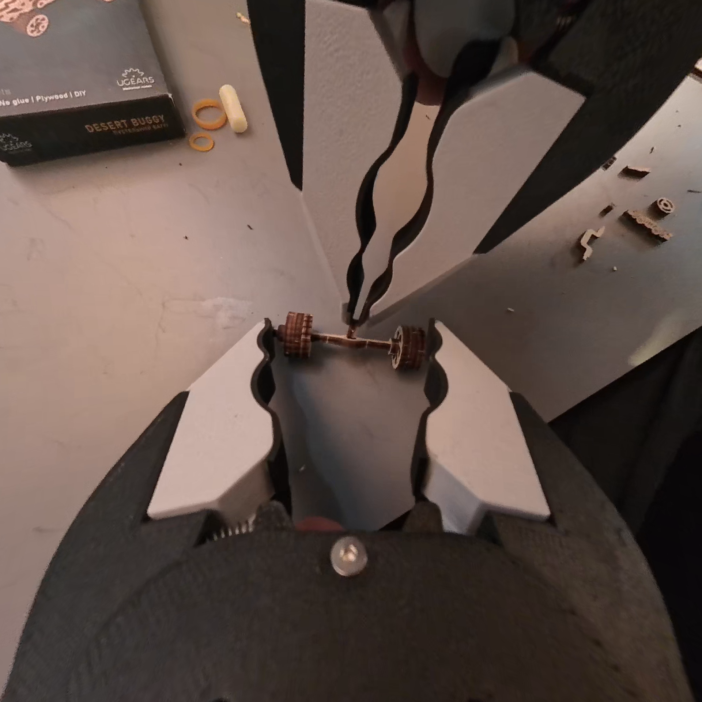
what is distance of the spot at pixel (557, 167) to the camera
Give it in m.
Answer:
About 0.072 metres
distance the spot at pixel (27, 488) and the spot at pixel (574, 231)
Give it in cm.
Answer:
About 32.1 centimetres
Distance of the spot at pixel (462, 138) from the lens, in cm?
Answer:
About 7.2 centimetres
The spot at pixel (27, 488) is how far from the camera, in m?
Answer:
About 0.122 metres
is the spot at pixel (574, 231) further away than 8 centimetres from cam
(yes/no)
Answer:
Yes
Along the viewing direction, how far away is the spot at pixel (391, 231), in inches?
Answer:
About 7.0 inches
